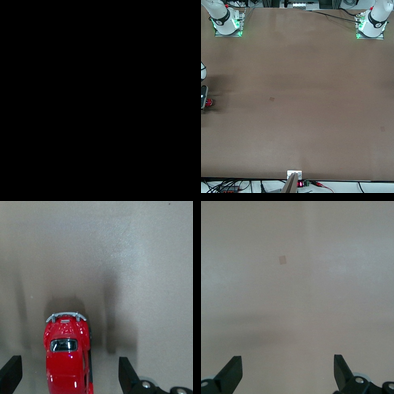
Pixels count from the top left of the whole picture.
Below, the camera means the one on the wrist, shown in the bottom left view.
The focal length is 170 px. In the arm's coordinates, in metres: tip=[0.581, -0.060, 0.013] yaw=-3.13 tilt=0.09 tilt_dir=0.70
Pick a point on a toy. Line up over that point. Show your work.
Toy: at (68, 362)
Where the gripper would land: (71, 360)
Error right in the picture ~ 0.000 m
Error up in the picture ~ 0.013 m
Picture right, in the arm's axes = (cos(yaw), sin(yaw)) = (cos(-3.13), sin(-3.13)) = (-1.000, -0.012)
Picture up, in the arm's axes = (-sin(yaw), cos(yaw)) = (0.012, -1.000)
Move = error right * picture right + error up * picture up = 0.000 * (-1.000, -0.012) + 0.013 * (0.012, -1.000) = (0.000, -0.013) m
New position = tip + move = (0.581, -0.060) + (0.000, -0.013) = (0.581, -0.073) m
Length of the move = sqrt(0.000**2 + (-0.013)**2) = 0.013 m
Already lined up (within 0.02 m)? 0.013 < 0.02, so yes
